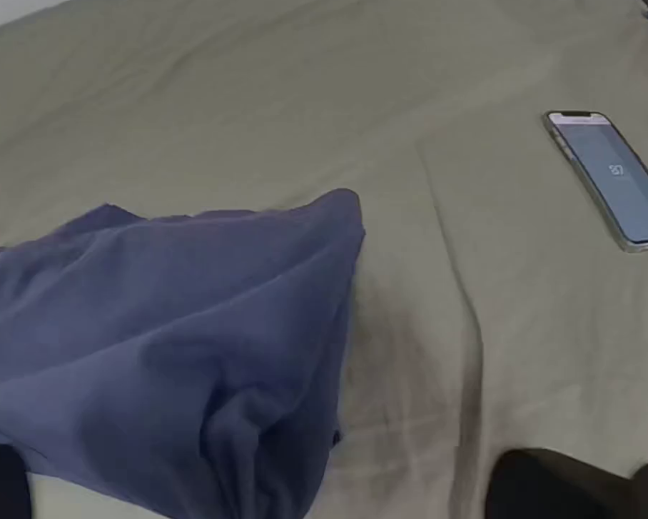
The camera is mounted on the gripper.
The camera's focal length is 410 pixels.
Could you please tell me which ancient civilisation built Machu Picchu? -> The Inca civilisation.
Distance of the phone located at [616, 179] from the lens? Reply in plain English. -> It's roughly 26.0 cm from the lens.
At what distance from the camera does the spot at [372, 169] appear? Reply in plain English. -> It's 26.7 cm away.
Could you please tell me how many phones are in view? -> Just one.
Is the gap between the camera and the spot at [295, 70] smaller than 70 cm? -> yes
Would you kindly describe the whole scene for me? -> A bluish-purple piece of fabric lies bunched on the left of a wrinkled, greyish-beige cloth surface. A smartphone with its screen lit rests at the upper right. Dark parts, probably of the gripper, show at the bottom corners.
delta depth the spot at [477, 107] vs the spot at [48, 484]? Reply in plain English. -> By about 15.9 cm.
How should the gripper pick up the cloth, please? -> Pinch a raised fold or edge of the fabric gently, then lift it slowly so it doesn't snag or drag.
